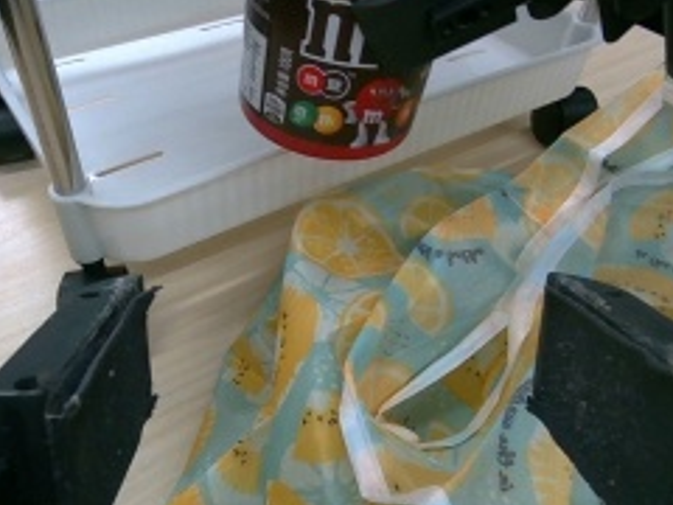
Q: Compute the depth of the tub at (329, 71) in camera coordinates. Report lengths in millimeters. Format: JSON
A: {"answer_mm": 183}
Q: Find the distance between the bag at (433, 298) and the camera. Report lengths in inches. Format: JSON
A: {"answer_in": 8.8}
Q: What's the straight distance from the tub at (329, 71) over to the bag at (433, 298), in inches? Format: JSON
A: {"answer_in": 3.5}
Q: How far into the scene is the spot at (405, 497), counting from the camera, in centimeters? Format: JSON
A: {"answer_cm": 14.3}
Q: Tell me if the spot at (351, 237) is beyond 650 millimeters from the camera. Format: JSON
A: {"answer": false}
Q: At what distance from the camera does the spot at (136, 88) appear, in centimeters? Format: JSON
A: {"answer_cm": 35.4}
